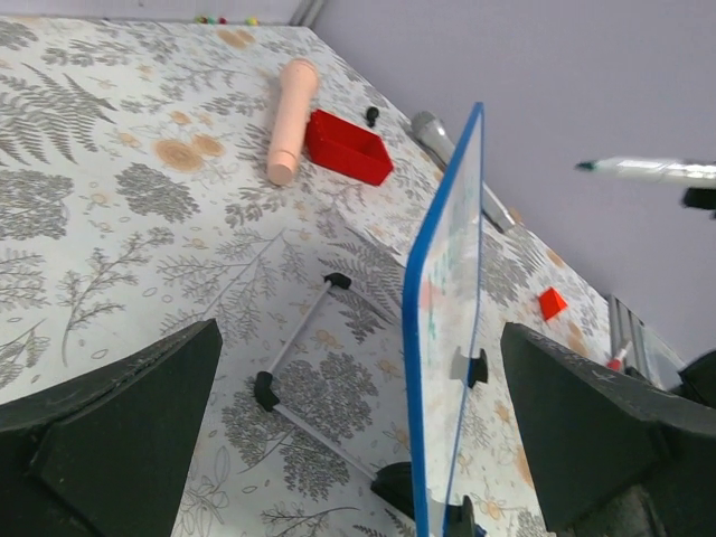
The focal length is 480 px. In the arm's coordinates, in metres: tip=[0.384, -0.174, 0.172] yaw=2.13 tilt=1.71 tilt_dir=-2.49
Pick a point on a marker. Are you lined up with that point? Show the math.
Marker: at (693, 173)
Spot straight below the gripper: (186, 519)
Error right in the picture ≈ 0.096 m
Error up in the picture ≈ 0.063 m
Picture right, in the arm's axes = (cos(yaw), sin(yaw)) = (cos(2.13), sin(2.13)) = (-0.531, 0.848)
Picture up, in the arm's axes = (-sin(yaw), cos(yaw)) = (-0.848, -0.531)
Move = error right · picture right + error up · picture up = 0.096 · (-0.531, 0.848) + 0.063 · (-0.848, -0.531) = (-0.104, 0.048) m
Goal = tip + move = (0.384, -0.174) + (-0.104, 0.048) = (0.280, -0.126) m
Length of the move = √((-0.104)² + 0.048²) = 0.115 m
Lined up (within 0.02 m)? 0.115 ≥ 0.02, so no
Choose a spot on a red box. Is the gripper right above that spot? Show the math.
Red box: at (344, 148)
Spot straight below the gripper: (186, 519)
Error right in the picture ≈ 0.049 m
Error up in the picture ≈ 0.397 m
Picture right, in the arm's axes = (cos(yaw), sin(yaw)) = (cos(2.13), sin(2.13)) = (-0.531, 0.848)
Picture up, in the arm's axes = (-sin(yaw), cos(yaw)) = (-0.848, -0.531)
Move = error right · picture right + error up · picture up = 0.049 · (-0.531, 0.848) + 0.397 · (-0.848, -0.531) = (-0.363, -0.169) m
Goal = tip + move = (0.384, -0.174) + (-0.363, -0.169) = (0.021, -0.343) m
Length of the move = √((-0.363)² + (-0.169)²) = 0.400 m
Lined up (within 0.02 m)? 0.400 ≥ 0.02, so no
